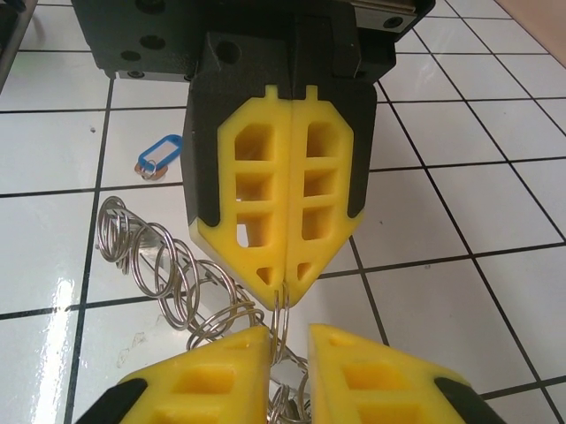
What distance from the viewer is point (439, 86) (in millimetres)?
430

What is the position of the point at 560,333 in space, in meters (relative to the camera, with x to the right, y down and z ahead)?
(0.210, 0.089, 0.262)

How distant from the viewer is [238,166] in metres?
0.092

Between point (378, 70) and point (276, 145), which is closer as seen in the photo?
point (276, 145)

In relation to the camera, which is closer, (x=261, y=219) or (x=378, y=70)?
(x=261, y=219)

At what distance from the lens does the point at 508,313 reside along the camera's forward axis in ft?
0.874

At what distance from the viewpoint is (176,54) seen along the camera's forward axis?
10.2cm

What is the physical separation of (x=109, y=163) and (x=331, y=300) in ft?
0.720

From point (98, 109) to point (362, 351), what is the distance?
0.353 m

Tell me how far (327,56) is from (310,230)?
53 mm

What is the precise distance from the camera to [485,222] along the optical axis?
0.315 meters

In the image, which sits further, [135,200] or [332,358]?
[135,200]

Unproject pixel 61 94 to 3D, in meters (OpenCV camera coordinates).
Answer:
(-0.219, -0.121, 0.343)

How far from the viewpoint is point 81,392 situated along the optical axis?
204 mm

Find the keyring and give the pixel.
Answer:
[178,283]

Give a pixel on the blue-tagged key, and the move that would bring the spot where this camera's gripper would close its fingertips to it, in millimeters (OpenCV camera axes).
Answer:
(160, 155), offset (-111, -89, 218)

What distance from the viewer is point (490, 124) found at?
0.398 metres

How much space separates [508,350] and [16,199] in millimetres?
389

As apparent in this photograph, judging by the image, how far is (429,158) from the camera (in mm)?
354
